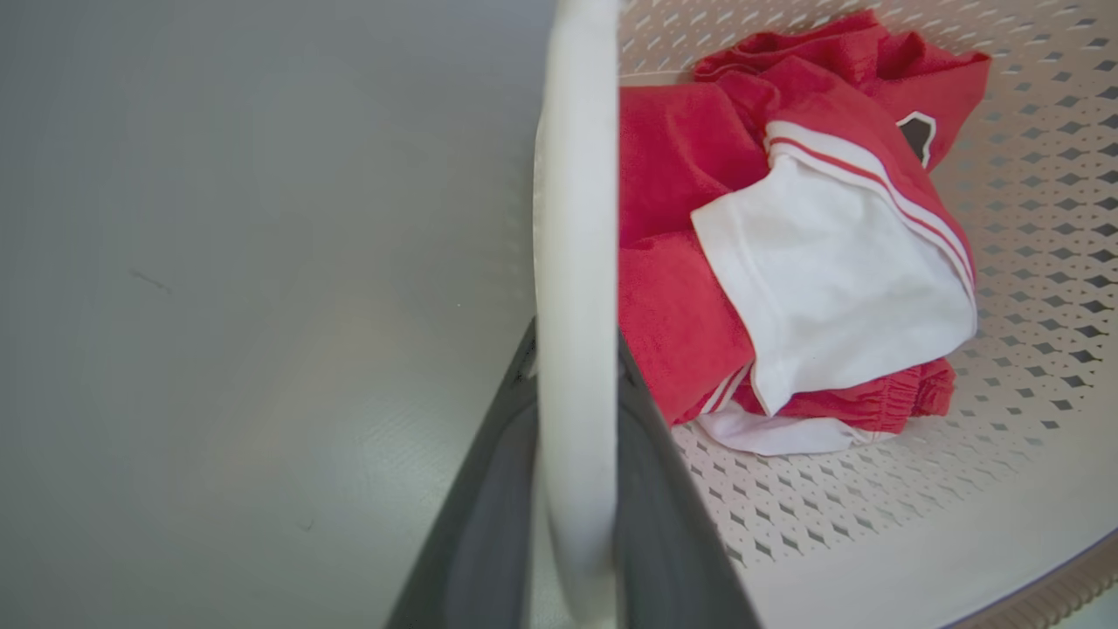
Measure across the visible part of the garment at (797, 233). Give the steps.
Real size: about 16.0 cm
Endpoints: (789, 415), (806, 34)
Apparent size = sqrt((806 - 789)^2 + (415 - 34)^2) = 381 px
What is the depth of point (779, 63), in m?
0.16
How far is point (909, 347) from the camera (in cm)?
17.5
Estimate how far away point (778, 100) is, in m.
0.16
